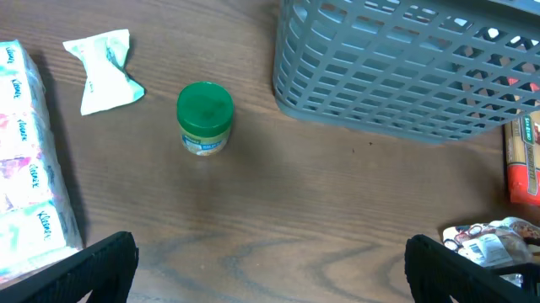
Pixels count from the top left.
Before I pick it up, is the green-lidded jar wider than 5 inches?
No

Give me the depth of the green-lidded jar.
12.6 inches

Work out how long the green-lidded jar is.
3.8 inches

